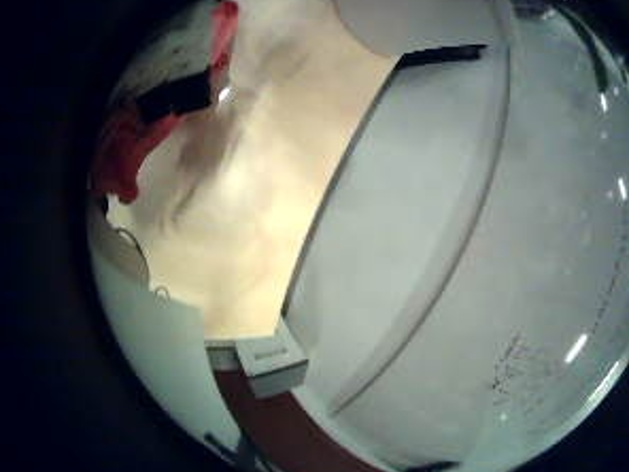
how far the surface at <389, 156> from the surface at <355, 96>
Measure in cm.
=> 57.4 cm
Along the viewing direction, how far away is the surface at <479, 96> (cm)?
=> 25.0 cm
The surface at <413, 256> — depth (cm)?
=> 51.1 cm
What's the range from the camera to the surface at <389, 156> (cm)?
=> 63.1 cm
